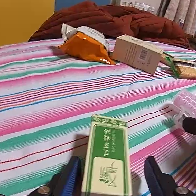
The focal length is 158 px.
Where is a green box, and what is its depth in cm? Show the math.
Position in the image: (107, 164)
Endpoints: (84, 160), (129, 165)
Apparent size = √((129 - 84)² + (165 - 160)²) = 45 px
Physical size ≈ 3.1 cm
Distance = focal length · physical size / apparent size = 158 · 3.1 / 45 = 10.9 cm
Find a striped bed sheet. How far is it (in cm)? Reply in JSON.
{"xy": [18, 102], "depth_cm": 16.9}
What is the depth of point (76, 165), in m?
0.105
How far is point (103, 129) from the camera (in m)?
0.124
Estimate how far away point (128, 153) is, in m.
0.111
